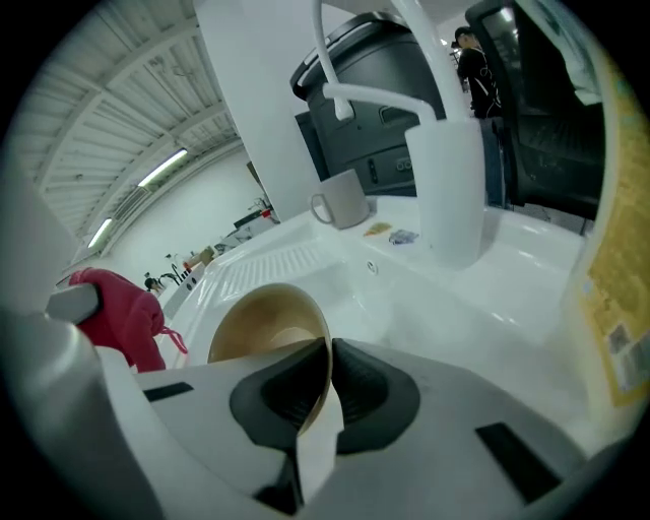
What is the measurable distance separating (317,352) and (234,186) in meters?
4.585

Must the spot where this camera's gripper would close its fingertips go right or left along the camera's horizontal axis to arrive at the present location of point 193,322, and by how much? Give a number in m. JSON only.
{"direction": "left", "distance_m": 0.232}

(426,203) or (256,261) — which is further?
(256,261)

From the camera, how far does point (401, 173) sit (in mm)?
434

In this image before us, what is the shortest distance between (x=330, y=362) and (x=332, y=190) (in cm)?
25.4

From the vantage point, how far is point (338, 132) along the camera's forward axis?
1.603 feet

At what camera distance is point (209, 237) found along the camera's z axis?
11.742 ft

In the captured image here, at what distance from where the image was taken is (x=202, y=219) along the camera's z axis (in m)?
3.359

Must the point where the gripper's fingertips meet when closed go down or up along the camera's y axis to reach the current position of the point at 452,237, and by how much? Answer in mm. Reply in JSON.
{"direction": "up", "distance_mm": 76}

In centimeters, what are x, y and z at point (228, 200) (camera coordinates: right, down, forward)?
(-265.0, -165.3, 344.1)

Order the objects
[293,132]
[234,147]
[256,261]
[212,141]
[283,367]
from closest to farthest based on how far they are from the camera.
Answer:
[283,367] → [256,261] → [293,132] → [212,141] → [234,147]

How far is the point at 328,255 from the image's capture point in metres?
0.340

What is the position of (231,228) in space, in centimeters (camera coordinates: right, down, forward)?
(-266.3, -97.0, 370.7)

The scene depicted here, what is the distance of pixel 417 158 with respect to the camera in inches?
3.81

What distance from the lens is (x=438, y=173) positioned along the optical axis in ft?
0.297

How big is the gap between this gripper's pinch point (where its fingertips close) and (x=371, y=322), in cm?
18.9

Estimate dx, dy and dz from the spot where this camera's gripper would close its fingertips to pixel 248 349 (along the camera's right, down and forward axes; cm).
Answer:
(-7.2, 3.1, 2.2)

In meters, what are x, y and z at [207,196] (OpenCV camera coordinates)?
(-3.164, -1.750, 3.210)

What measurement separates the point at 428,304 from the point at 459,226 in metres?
0.079

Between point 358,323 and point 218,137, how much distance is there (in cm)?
473.8

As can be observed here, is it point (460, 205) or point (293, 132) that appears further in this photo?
point (293, 132)

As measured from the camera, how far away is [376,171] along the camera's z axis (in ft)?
1.604

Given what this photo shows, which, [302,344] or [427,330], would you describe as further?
[427,330]

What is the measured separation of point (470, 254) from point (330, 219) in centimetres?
23.5

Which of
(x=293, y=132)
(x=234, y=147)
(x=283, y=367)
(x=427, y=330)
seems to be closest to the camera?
(x=283, y=367)

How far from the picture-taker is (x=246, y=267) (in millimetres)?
380

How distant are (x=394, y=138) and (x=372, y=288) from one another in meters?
0.461
